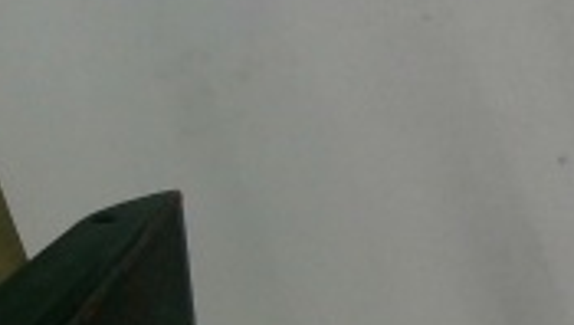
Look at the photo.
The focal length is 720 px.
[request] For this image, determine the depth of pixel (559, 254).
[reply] Close to 203 mm.
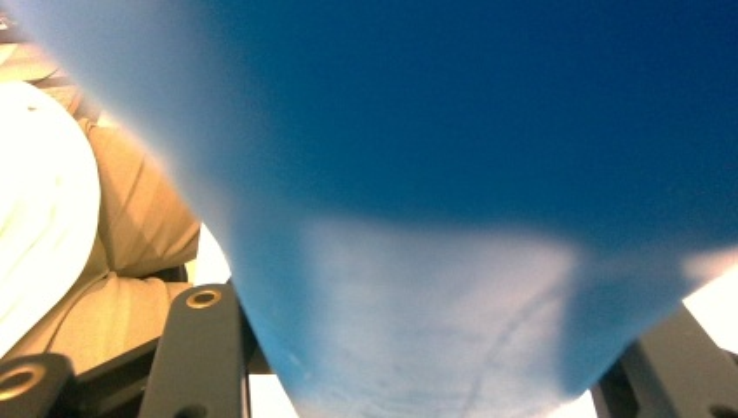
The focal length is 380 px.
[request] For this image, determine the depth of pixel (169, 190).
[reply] Close to 394 mm.
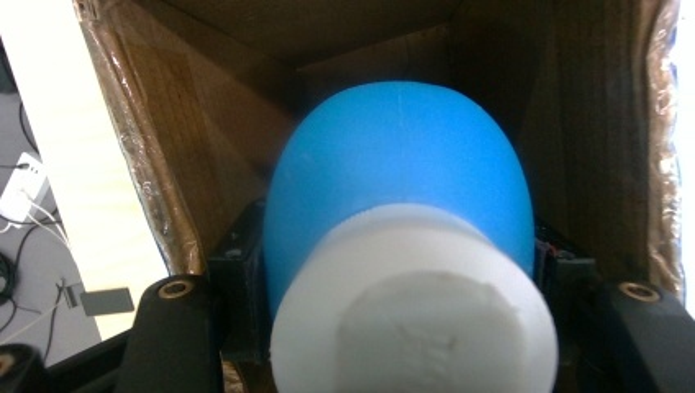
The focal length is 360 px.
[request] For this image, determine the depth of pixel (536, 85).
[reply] Close to 103 mm.
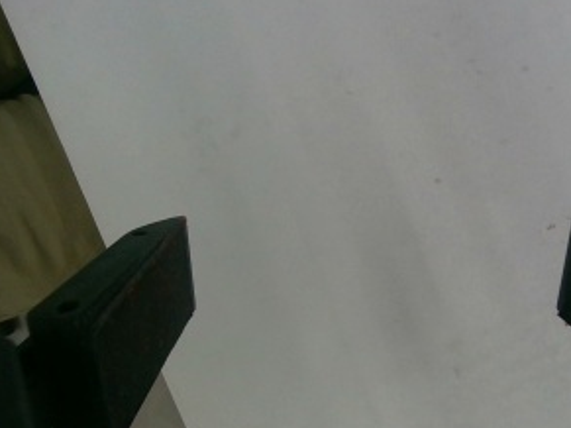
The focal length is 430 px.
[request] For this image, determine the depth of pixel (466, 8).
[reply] Close to 187 mm.
